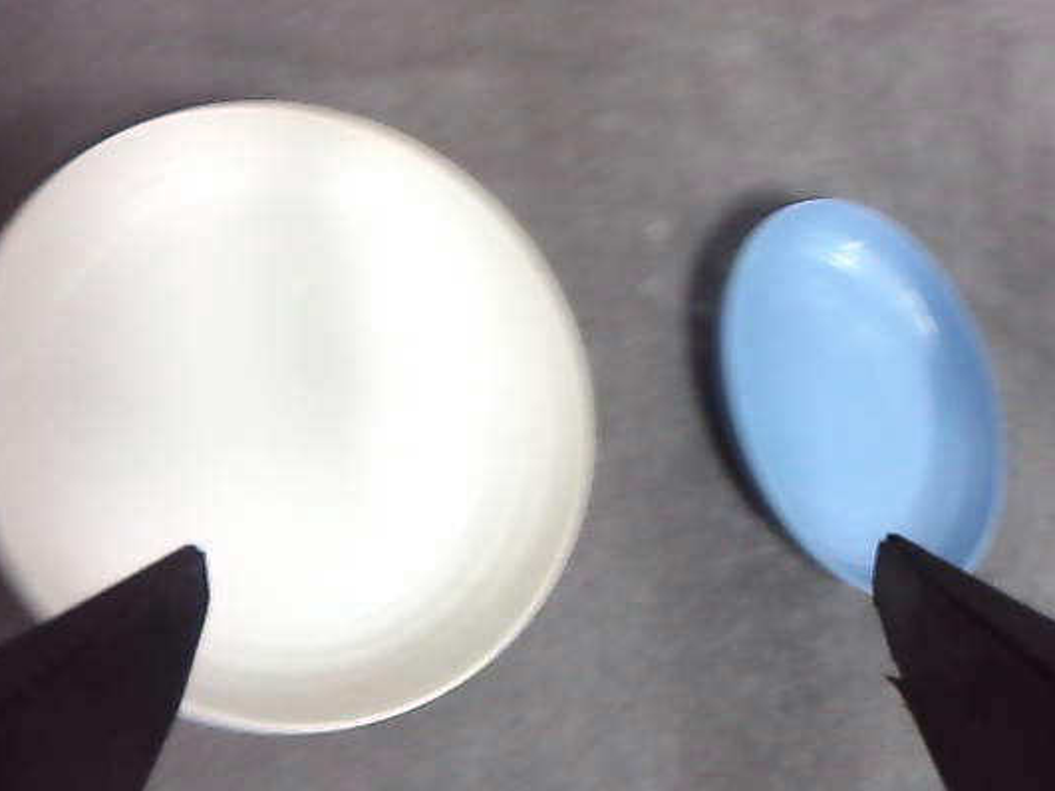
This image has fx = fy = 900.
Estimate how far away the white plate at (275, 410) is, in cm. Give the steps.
Physical size ≈ 20.4 cm
Edges: (5, 231), (549, 593)
Size in the image = √((549 - 5)² + (593 - 231)²) = 653 px
Depth = focal length · physical size / size in the image = 900 · 20.4 / 653 = 28.1 cm
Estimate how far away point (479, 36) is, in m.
0.40
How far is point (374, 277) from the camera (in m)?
0.34
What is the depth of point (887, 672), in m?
0.43
